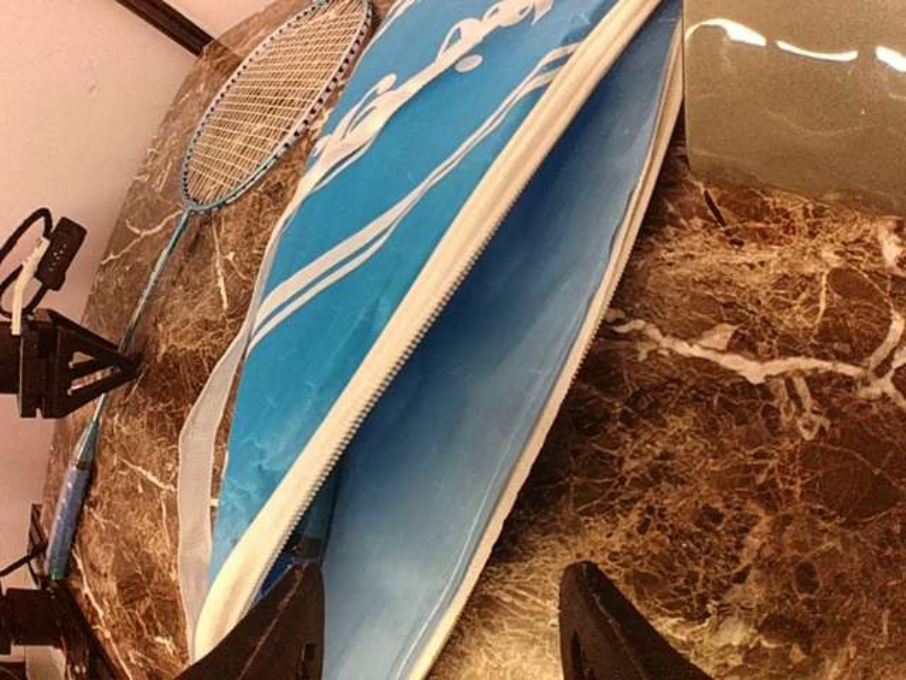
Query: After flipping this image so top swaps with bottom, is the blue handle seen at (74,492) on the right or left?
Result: left
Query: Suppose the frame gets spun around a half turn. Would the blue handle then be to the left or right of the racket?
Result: right
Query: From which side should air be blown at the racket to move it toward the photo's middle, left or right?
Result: left
